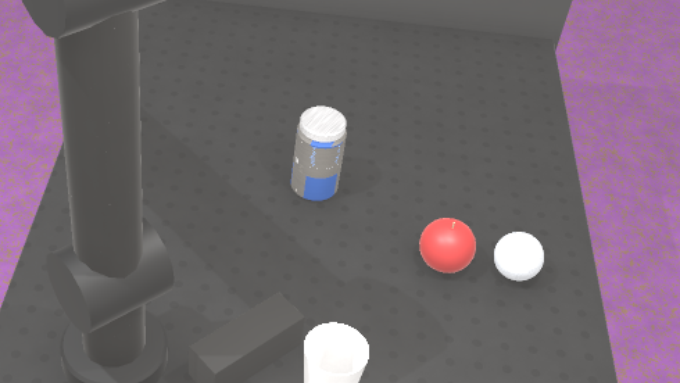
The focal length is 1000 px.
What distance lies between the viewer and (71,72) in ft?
2.863

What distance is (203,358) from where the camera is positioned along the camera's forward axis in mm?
1174

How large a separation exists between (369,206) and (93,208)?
568 mm

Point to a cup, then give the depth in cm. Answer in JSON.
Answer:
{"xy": [332, 357], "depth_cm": 120.2}

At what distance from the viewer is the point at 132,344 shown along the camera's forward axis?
45.75 inches

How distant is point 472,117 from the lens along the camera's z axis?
165.3cm

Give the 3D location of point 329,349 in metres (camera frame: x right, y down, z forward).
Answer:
(-0.013, 0.188, 1.193)

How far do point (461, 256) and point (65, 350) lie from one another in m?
0.533

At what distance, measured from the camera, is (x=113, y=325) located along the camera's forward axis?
44.07 inches

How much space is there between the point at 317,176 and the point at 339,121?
0.088m

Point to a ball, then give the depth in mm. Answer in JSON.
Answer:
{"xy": [519, 256], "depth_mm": 1359}

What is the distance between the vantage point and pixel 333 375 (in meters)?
1.117

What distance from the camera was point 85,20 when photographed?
0.804 meters

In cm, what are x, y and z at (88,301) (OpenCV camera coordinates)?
(-26.9, 11.8, 104.7)

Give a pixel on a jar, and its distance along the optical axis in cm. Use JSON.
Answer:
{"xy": [318, 153], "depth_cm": 139.6}

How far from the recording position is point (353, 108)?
1.632 metres
